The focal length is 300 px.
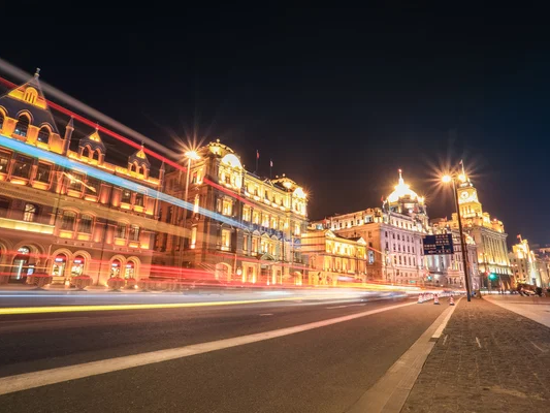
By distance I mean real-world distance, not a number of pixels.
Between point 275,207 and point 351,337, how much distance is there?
44.8 metres

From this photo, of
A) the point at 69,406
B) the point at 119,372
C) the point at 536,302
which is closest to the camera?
the point at 69,406

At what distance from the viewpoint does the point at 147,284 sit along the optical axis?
31452 mm

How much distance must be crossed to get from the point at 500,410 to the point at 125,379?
4.86 m

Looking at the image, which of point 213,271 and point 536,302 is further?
point 213,271

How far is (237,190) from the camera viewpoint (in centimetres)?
4723

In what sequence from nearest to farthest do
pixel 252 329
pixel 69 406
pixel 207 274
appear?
pixel 69 406 < pixel 252 329 < pixel 207 274

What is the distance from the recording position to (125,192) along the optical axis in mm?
34760

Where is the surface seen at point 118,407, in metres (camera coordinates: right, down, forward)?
(-1.78, 2.28, 3.33)

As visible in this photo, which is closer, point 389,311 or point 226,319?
point 226,319

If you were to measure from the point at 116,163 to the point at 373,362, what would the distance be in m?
37.1

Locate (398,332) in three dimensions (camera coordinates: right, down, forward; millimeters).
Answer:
(4162, 4271, 10207)

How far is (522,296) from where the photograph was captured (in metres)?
42.4

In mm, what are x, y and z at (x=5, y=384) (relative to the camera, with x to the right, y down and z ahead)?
(-3519, 2326, 3775)

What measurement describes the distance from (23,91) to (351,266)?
66.1m

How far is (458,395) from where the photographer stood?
4.04 meters

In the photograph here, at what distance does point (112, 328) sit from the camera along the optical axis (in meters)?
8.44

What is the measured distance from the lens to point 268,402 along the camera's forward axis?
3814 mm

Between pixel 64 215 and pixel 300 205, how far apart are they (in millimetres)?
40441

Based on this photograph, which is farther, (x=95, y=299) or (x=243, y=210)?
(x=243, y=210)

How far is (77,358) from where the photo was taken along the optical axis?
5282 millimetres

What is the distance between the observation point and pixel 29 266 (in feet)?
83.5

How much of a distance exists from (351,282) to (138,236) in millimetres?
49396
